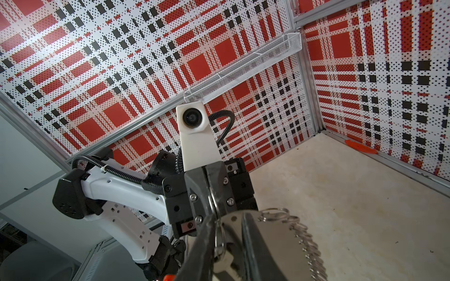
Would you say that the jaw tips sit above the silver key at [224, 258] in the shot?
yes
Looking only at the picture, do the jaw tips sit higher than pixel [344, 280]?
yes
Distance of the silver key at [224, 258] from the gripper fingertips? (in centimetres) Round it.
2 cm
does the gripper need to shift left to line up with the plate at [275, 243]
no
